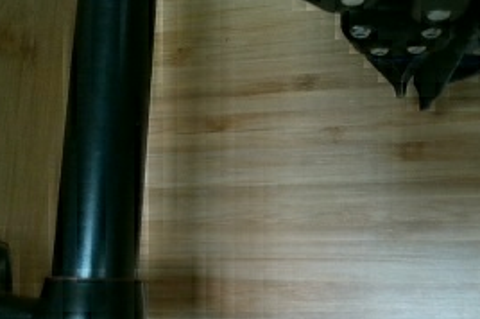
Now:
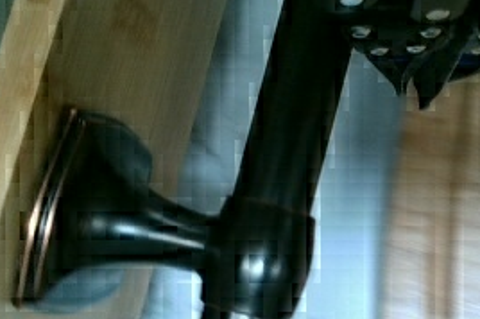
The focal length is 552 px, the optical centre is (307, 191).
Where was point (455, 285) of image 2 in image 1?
hidden
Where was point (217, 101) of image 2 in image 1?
out of view
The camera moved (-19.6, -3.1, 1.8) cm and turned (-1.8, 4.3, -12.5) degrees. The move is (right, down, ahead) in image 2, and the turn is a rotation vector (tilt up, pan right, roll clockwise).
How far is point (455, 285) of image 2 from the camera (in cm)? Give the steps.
Match in image 1: hidden, so can't triangulate
Depth ≈ 21.6 cm
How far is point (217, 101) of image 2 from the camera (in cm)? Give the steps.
Match in image 1: out of view, so can't triangulate
Depth ≈ 24.0 cm
